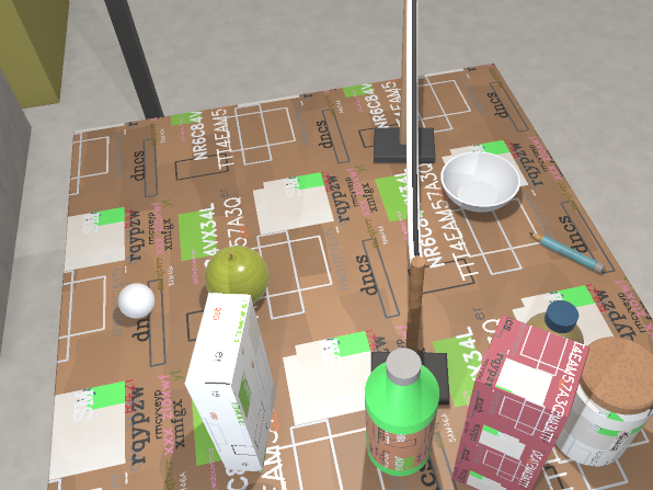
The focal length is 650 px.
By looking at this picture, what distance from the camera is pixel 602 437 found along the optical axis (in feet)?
1.96

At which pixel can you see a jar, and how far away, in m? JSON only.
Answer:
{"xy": [611, 401], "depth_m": 0.559}

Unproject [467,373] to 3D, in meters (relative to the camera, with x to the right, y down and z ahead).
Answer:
(0.161, 0.146, 0.732)

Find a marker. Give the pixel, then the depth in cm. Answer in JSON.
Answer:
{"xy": [570, 252], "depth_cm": 82.0}

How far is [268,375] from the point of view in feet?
2.26

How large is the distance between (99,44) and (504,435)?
235.7cm

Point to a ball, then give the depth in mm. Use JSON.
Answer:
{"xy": [136, 300], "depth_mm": 781}

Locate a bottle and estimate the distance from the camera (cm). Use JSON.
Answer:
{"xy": [400, 413], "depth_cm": 56.6}

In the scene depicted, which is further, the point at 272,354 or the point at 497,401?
the point at 272,354

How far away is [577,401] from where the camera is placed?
0.59m

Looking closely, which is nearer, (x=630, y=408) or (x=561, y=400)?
(x=561, y=400)

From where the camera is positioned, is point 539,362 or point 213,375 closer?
point 539,362

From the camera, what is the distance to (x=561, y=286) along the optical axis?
801mm

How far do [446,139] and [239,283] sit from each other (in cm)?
42.0

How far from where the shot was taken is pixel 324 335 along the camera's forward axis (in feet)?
2.55

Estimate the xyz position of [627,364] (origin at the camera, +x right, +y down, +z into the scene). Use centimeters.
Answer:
(27.6, 10.9, 58.1)

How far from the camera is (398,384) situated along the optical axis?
21.73 inches

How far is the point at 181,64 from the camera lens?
7.748ft

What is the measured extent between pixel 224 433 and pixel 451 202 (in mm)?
468

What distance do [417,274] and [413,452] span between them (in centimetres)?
18.0

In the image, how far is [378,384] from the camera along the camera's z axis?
1.891 ft
